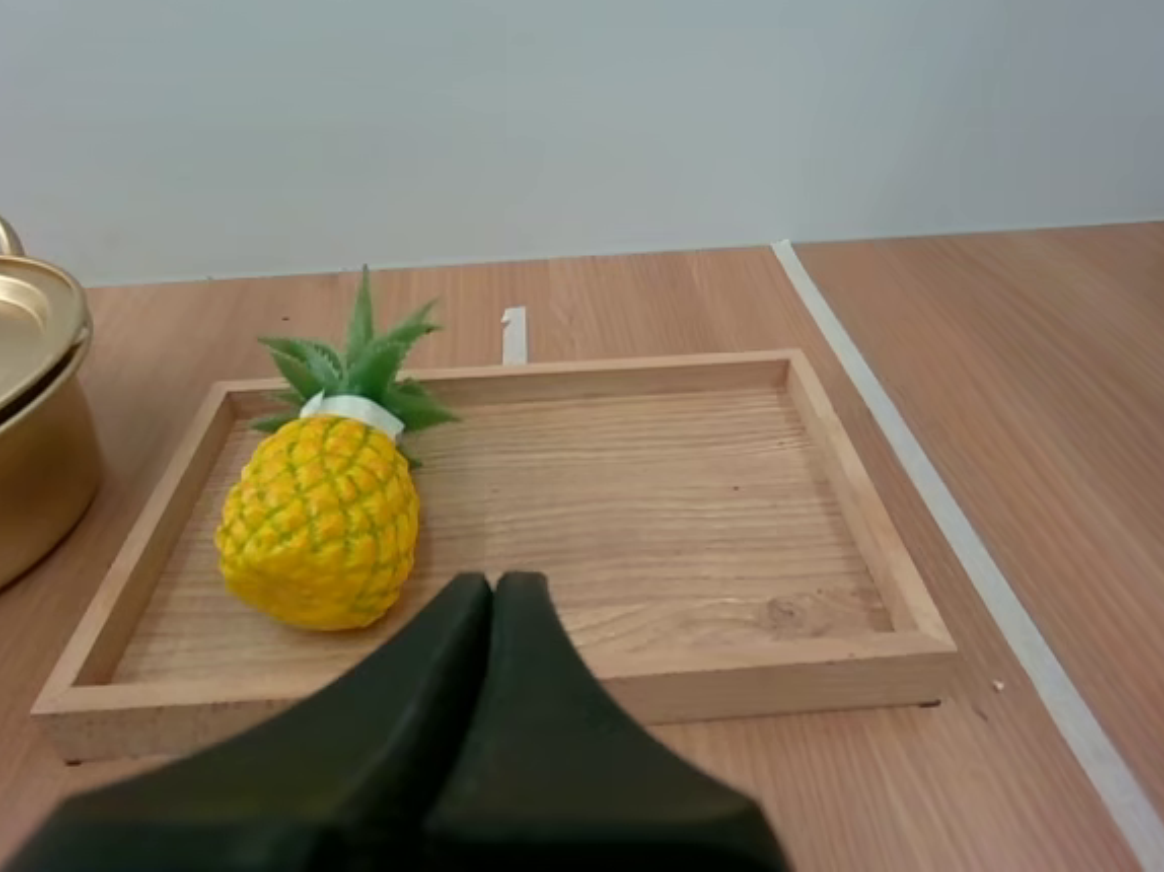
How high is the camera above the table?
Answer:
The camera is at 21.7 cm.
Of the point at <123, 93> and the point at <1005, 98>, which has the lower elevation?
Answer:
The point at <1005, 98> is lower.
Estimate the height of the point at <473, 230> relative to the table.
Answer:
It's 2.1 cm up.
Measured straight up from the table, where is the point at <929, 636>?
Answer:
It's 2.3 cm up.
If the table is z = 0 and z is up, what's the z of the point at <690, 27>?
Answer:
It's 12.8 cm up.
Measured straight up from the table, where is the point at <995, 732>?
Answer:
It's 0.0 cm up.
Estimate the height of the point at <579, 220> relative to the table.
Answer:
It's 2.3 cm up.
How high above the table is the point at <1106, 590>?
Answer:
Its height is 0.0 cm.
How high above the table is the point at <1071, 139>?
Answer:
It's 5.6 cm up.
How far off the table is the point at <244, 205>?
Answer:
It's 4.5 cm up.
